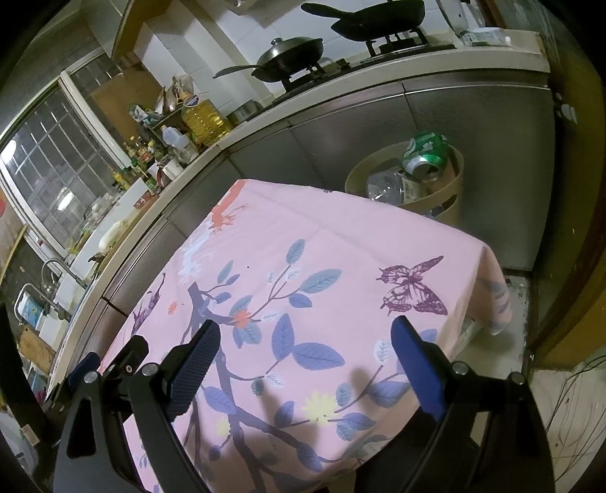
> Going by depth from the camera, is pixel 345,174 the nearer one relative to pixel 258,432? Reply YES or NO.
NO
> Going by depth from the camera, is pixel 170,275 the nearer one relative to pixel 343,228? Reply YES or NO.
NO
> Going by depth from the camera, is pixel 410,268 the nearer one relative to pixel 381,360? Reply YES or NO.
NO
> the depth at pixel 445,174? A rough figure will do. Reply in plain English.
It's roughly 31 cm from the lens.
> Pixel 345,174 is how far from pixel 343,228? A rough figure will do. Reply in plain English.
Around 48 cm, point to point.
